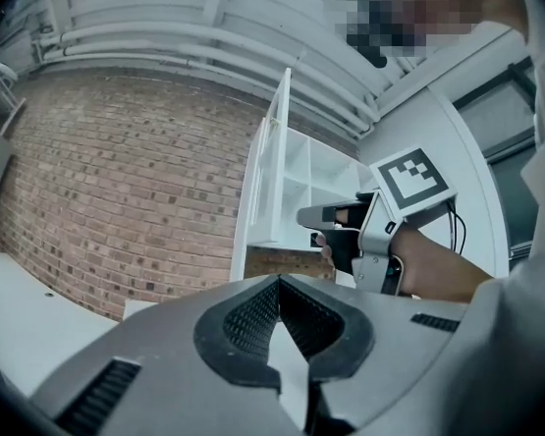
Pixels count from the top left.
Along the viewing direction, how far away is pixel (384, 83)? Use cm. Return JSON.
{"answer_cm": 98.7}
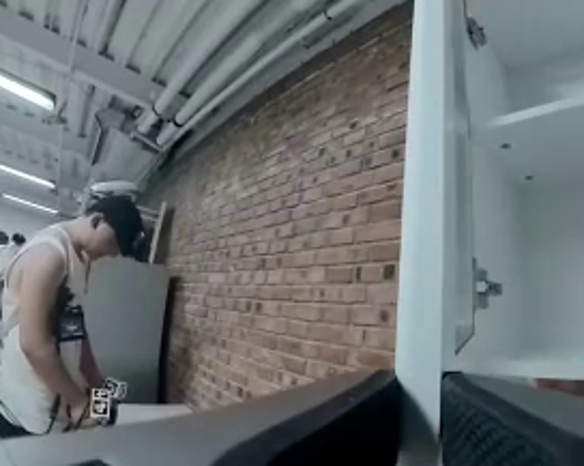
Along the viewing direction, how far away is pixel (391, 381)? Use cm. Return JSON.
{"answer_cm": 10.1}
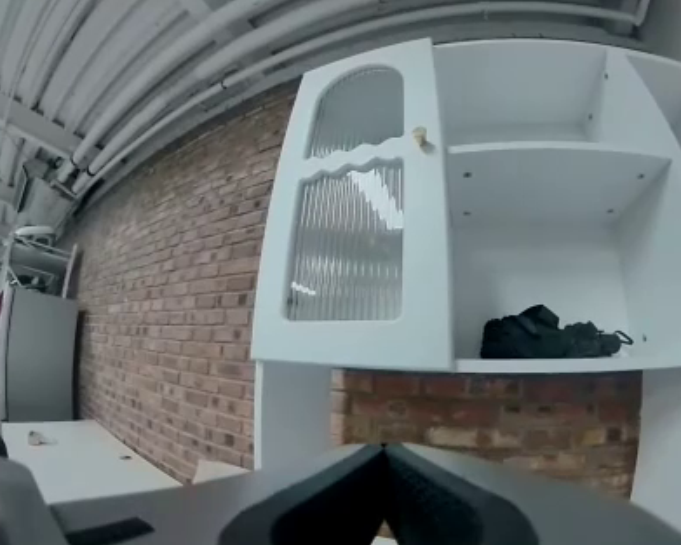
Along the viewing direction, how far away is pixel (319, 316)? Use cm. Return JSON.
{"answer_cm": 37.2}
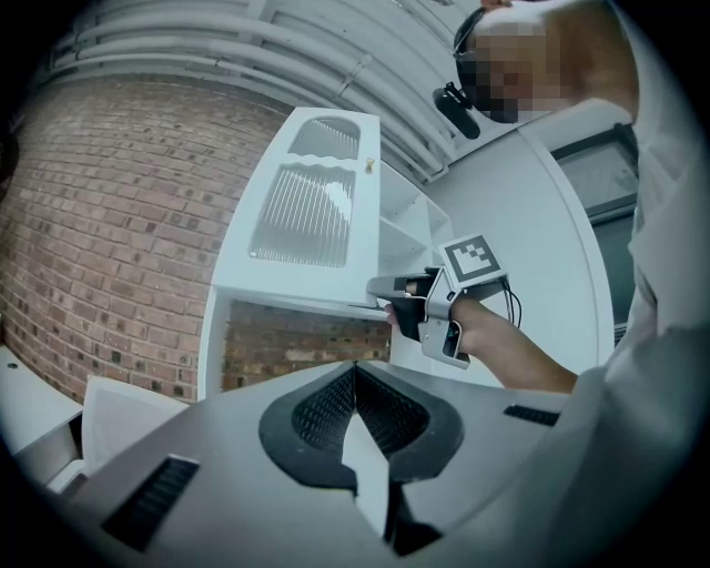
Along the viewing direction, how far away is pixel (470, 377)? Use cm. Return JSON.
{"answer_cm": 88.9}
